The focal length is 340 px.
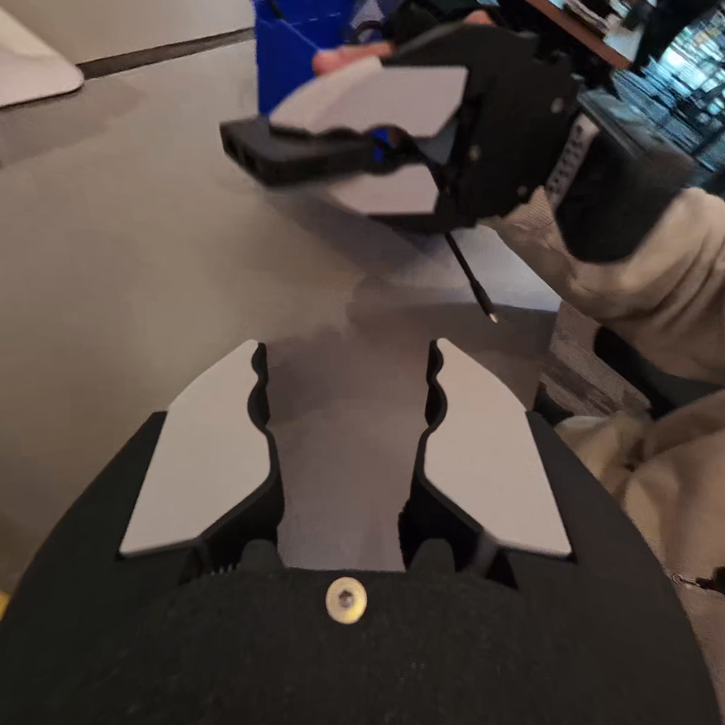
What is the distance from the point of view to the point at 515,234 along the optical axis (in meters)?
0.294

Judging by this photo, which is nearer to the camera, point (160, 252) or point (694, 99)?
point (160, 252)

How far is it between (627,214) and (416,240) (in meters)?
0.301

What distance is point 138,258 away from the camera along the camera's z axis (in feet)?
0.898

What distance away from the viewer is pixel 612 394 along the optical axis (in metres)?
1.527

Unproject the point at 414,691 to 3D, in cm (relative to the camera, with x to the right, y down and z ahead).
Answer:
(0.6, 4.0, 4.1)

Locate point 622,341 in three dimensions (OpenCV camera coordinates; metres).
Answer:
(0.326, -0.027, 0.436)

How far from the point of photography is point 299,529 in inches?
8.88

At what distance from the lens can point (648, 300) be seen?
12.22 inches

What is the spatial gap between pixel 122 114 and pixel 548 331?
0.531 m

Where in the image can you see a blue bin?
(293, 22)

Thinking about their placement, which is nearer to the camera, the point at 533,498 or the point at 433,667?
the point at 433,667

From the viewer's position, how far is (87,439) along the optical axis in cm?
20.5

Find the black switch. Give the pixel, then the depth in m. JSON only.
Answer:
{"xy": [254, 148], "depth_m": 0.145}

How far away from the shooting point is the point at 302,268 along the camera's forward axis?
0.331m

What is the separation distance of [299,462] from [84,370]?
0.160 m

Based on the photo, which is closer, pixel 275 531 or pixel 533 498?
pixel 533 498

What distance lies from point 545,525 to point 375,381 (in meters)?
0.240

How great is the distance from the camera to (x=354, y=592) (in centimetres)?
5.0

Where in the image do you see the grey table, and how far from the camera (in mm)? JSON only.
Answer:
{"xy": [102, 247], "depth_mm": 266}
